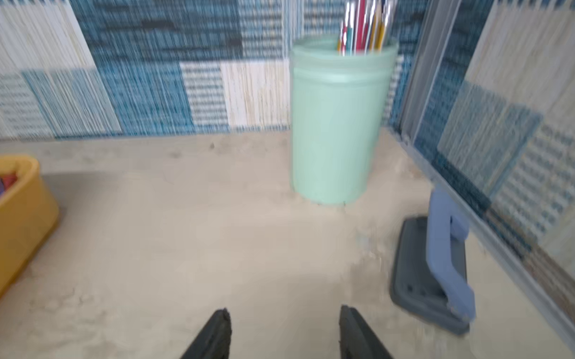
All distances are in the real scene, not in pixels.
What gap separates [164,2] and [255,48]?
5.98 inches

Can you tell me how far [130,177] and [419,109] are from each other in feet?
1.632

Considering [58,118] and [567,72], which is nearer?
[567,72]

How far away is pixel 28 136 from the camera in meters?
0.473

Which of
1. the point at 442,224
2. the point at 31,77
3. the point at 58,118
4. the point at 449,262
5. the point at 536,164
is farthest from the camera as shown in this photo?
the point at 58,118

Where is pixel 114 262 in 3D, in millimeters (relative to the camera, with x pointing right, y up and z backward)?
(-175, -79, -236)

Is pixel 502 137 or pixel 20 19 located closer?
pixel 502 137

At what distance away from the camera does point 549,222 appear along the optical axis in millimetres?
244

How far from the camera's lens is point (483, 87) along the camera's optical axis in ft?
1.046

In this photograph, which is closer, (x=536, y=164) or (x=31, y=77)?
(x=536, y=164)

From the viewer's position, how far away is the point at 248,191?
1.069 ft

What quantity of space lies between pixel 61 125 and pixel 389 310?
63.1 cm

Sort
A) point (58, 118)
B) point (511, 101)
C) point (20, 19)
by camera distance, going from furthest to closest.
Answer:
point (58, 118) > point (20, 19) > point (511, 101)

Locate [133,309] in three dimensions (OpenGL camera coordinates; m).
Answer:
(-0.133, -0.105, -0.201)

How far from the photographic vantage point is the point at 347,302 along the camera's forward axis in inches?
8.14

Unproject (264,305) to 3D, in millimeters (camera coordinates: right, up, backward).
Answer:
(-20, -102, -204)

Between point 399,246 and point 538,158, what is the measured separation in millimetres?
173

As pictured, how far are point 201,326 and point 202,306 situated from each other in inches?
0.62

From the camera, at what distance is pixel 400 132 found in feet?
1.621

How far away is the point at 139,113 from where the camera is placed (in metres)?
0.471

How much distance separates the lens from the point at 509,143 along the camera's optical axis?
285mm

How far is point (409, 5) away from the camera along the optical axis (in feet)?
1.335

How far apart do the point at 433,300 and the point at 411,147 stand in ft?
1.033
